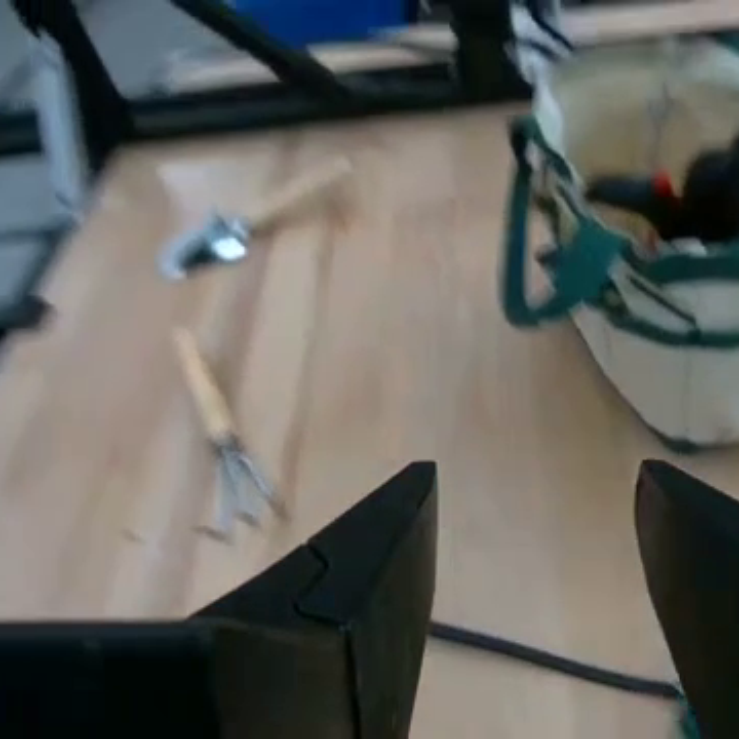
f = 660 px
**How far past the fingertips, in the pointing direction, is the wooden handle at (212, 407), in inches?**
10.7

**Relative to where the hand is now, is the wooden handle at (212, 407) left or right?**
left

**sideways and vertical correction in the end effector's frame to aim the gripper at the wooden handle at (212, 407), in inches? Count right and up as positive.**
[-6.5, -4.1]

